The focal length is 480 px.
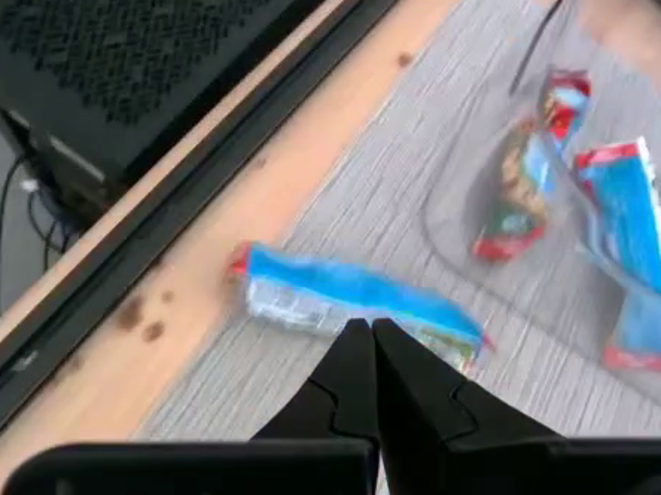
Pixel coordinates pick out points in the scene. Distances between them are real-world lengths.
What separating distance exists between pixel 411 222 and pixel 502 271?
2.28 inches

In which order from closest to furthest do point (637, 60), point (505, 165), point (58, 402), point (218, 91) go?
1. point (58, 402)
2. point (218, 91)
3. point (505, 165)
4. point (637, 60)

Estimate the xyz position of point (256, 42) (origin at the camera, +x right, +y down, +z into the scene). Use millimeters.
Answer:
(-40, -111, 259)

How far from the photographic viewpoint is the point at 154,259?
21.0 cm

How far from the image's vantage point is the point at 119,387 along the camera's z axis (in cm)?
19.2

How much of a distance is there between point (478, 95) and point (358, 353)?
253mm

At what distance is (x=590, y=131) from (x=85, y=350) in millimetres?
319

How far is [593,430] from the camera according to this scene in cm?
25.3

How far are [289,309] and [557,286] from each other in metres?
0.16

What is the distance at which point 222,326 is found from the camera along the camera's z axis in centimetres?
21.1

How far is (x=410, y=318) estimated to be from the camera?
21.2cm

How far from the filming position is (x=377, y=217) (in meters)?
0.25

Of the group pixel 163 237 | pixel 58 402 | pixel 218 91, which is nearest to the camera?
pixel 58 402

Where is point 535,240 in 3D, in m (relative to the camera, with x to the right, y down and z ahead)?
(0.117, -0.004, 0.277)

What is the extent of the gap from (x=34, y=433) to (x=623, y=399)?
0.29 m

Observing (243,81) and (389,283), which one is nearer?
(389,283)

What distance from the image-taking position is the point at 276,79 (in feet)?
0.80

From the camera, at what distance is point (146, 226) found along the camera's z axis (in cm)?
20.3

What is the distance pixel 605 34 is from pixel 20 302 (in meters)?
0.40

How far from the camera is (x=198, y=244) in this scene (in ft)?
0.72

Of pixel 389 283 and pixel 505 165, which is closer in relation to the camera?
pixel 389 283

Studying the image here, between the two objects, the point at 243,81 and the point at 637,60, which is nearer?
the point at 243,81

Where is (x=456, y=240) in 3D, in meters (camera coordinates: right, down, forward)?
(0.068, -0.004, 0.261)
